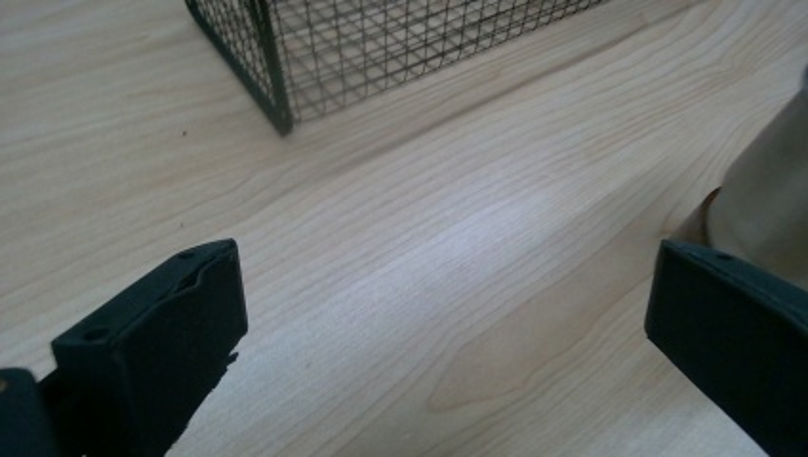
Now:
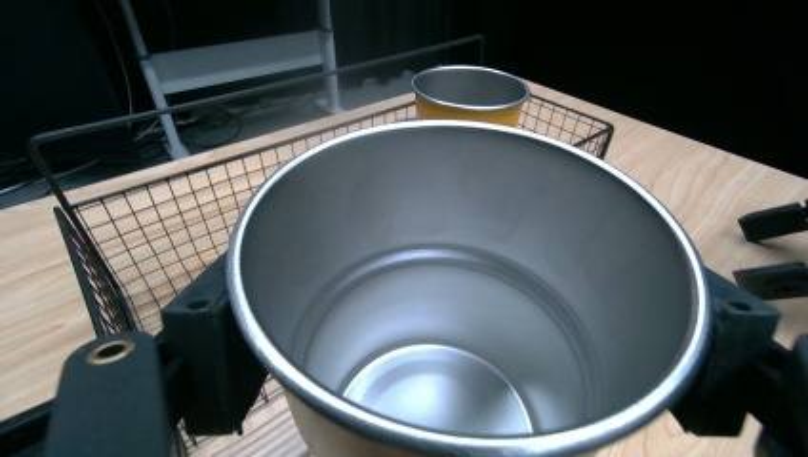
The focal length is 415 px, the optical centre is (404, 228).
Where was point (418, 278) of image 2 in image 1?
out of view
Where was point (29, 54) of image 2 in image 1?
out of view
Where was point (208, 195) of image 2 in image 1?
out of view
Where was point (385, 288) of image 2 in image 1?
out of view
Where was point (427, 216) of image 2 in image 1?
out of view
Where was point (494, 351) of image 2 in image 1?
out of view
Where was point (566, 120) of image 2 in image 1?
out of view
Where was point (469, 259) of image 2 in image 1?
out of view
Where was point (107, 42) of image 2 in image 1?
out of view
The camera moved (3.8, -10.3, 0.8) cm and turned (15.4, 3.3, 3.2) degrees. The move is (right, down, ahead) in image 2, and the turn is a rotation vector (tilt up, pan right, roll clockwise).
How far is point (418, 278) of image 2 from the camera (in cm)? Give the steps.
Same point in image 1: out of view, so can't triangulate
Depth by eye ≈ 11.3 cm
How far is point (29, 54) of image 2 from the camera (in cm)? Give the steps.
Same point in image 1: out of view, so can't triangulate
Depth by eye ≈ 121.0 cm
